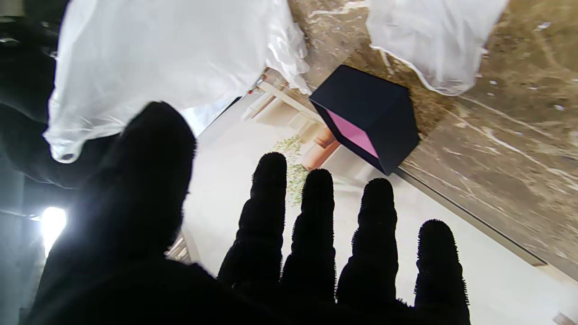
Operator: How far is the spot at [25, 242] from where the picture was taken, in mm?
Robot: 2086 mm
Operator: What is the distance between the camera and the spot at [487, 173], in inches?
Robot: 12.4 in
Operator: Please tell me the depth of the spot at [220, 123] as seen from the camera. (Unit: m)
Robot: 1.257 m
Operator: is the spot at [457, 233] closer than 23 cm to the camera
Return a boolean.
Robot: false
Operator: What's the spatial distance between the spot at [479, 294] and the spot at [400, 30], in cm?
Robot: 51.5 cm
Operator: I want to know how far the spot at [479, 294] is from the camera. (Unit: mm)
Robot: 467 mm
